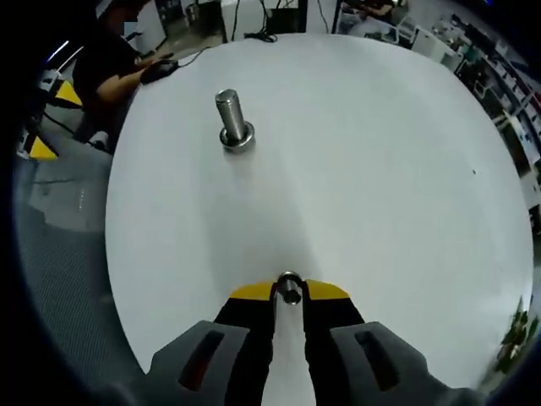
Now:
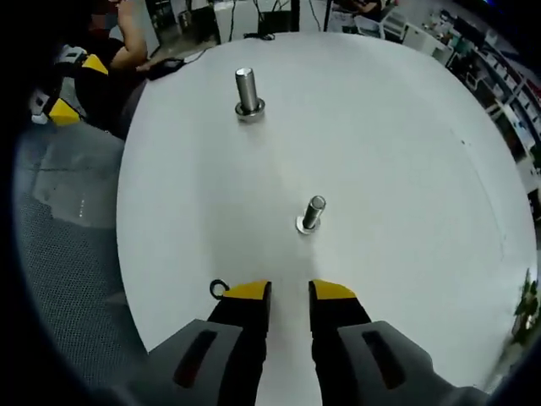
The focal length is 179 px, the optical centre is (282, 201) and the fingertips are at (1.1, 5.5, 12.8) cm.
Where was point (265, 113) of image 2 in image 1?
[255, 139]
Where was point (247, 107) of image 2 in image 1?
[233, 135]
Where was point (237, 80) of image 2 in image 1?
[219, 107]
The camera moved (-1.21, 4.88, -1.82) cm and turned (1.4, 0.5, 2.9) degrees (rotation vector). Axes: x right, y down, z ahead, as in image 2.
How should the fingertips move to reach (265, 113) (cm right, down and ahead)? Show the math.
Match in image 1: (255, 139)
Lens distortion: too large to triangulate
Depth ≈ 20.3 cm
Right of the camera ≈ -2.2 cm
Down from the camera ≈ -10.9 cm
From the fingertips = (right, down, depth) - fingertips = (-2.2, -10.9, 20.3) - (1.1, 5.5, 12.8) = (-3.3, -16.4, 7.5) cm
Between the fingers? no
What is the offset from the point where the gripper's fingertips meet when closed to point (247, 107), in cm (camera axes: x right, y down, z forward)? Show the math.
Match in image 1: (233, 135)
Lens distortion: too large to triangulate
Depth ≈ 18.2 cm
Right of the camera ≈ -4.0 cm
Down from the camera ≈ -10.7 cm
From the fingertips = (right, down, depth) - fingertips = (-4.0, -10.7, 18.2) - (1.1, 5.5, 12.8) = (-5.1, -16.2, 5.4) cm
Between the fingers? no
